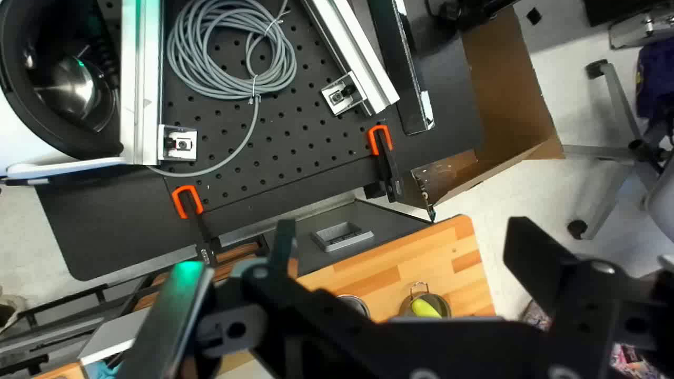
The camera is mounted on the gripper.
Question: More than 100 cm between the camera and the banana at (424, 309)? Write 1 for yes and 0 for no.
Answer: 0

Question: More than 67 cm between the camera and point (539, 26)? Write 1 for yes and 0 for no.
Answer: 1

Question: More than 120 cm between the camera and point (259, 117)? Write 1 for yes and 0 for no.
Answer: 0

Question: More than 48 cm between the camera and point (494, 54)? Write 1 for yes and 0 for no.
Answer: 1

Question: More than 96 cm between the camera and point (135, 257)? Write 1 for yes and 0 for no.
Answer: 0

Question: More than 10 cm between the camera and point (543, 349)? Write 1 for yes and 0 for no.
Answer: 0

